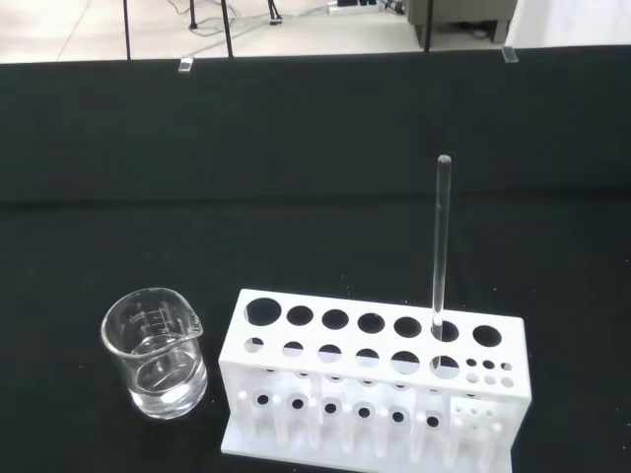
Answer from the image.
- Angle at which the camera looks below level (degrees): 45°
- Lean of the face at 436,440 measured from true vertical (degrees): 84°
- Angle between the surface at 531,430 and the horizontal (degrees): 0°
